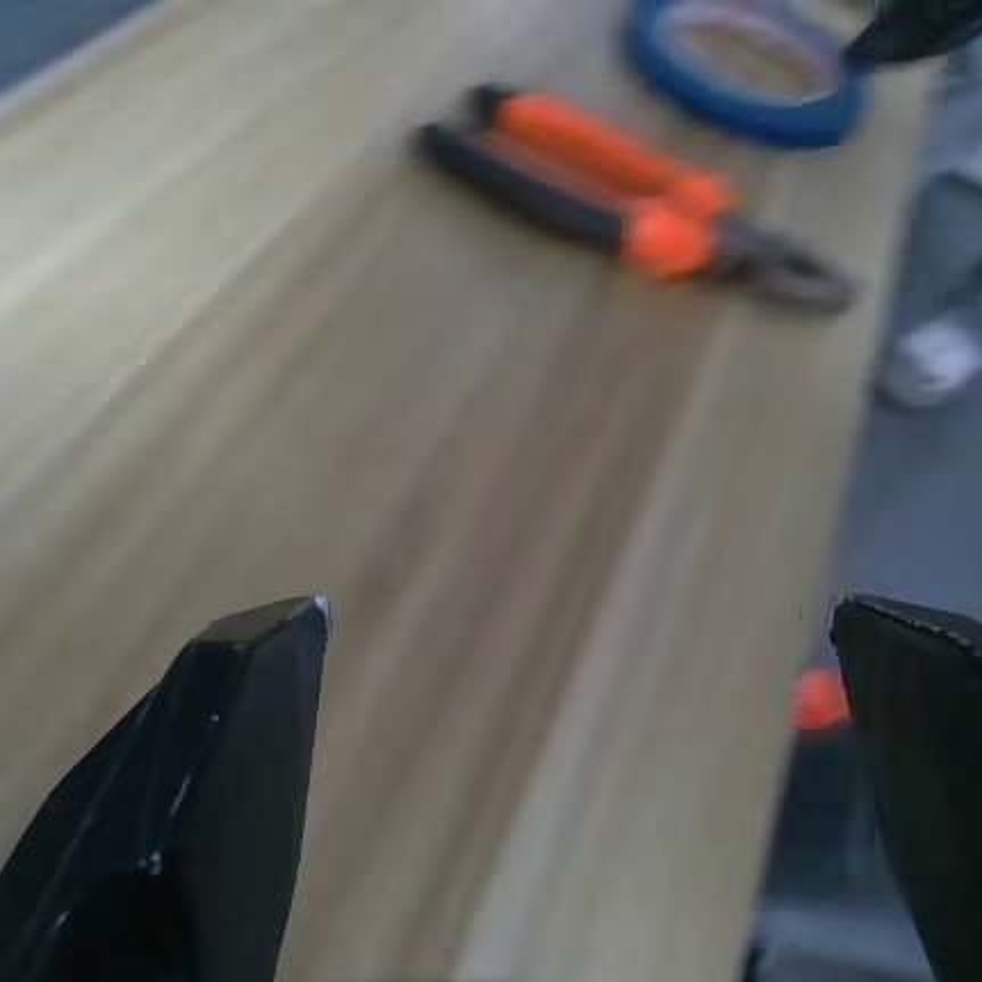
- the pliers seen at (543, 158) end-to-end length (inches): 6.0
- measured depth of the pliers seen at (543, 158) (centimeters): 32.5
